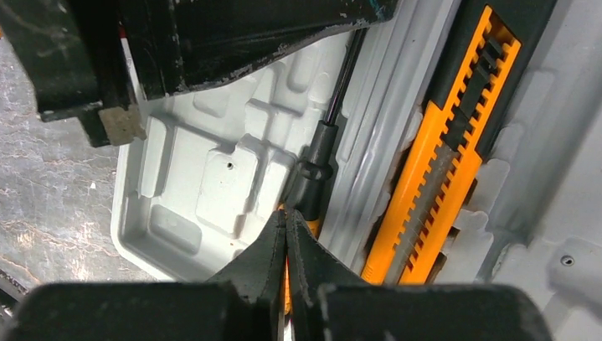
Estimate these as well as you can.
Order the spot at (356, 214) and the spot at (14, 233) by distance to the camera: which is closest?
spot at (356, 214)
What is the depth value of the spot at (192, 37)? Report lengths in meters.
0.087
The spot at (255, 279) or the spot at (541, 167), farther from camera?
spot at (541, 167)
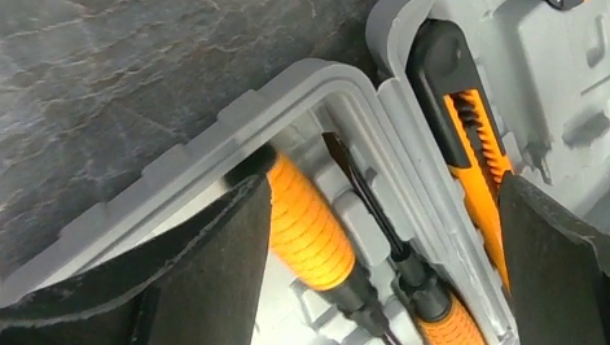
Order the spot at (110, 266) and the spot at (228, 197) by distance to the camera: which is closest?
spot at (110, 266)
What is the depth value of the spot at (367, 230)? Report lengths in meters.
0.201
The spot at (433, 149) or the spot at (95, 29), farther from camera?
spot at (433, 149)
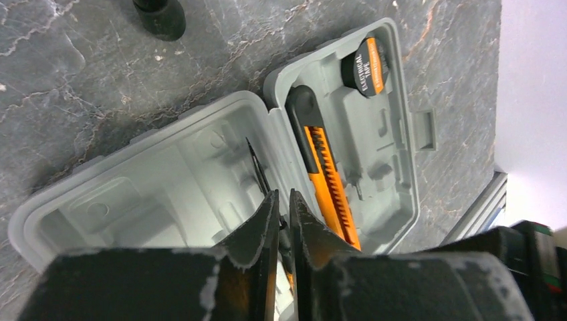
Order the spot at (399, 183) and the spot at (178, 66) by distance to the camera: which is closest?
spot at (178, 66)
What is the depth value of the spot at (167, 95)? Report lengths in meters.
0.149
The spot at (440, 169) or the spot at (267, 215), farther from camera?
spot at (440, 169)
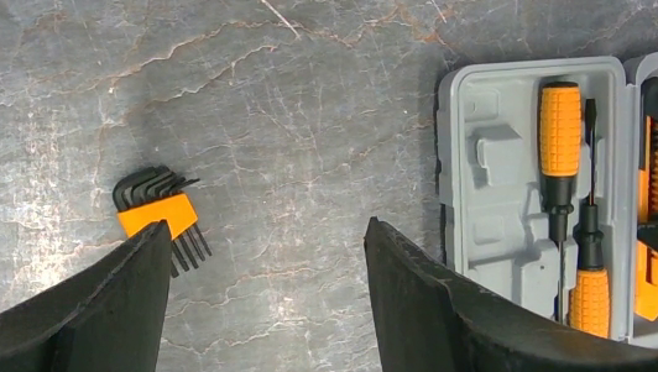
Order the spot at (26, 349) and the spot at (209, 182) by distance to the camera: which is closest?
spot at (26, 349)
What is the depth value of the spot at (241, 207)? Report lengths in meters.
0.290
The spot at (363, 334) or the spot at (125, 93), farther from camera?
spot at (363, 334)
